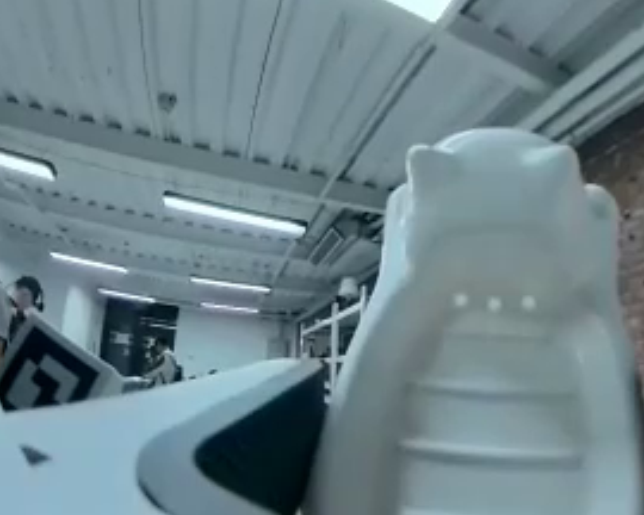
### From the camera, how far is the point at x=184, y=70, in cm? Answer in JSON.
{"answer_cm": 202.7}

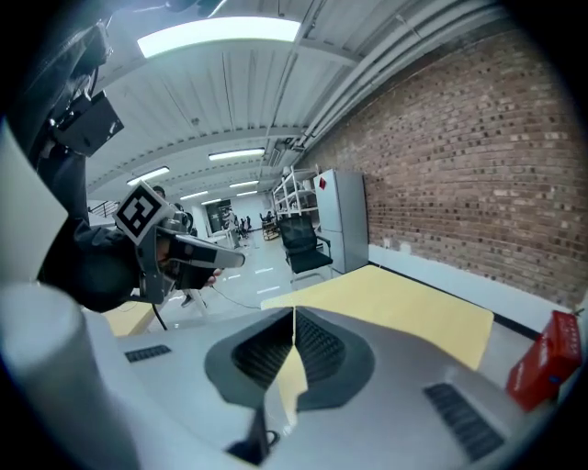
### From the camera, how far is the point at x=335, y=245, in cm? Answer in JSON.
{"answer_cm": 189.2}

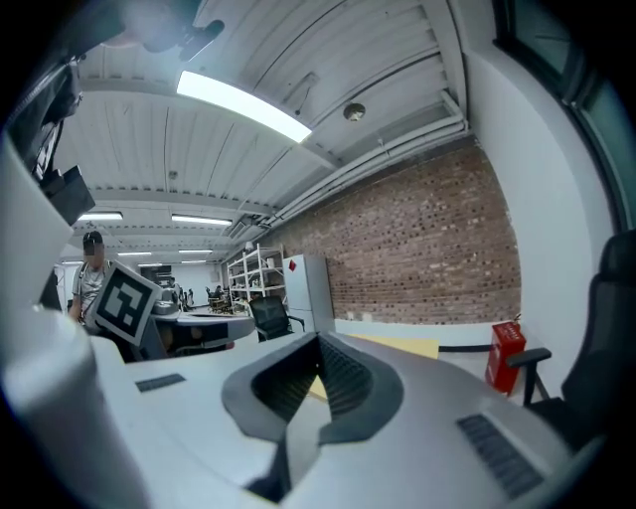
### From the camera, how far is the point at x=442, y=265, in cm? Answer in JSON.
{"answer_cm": 140.2}

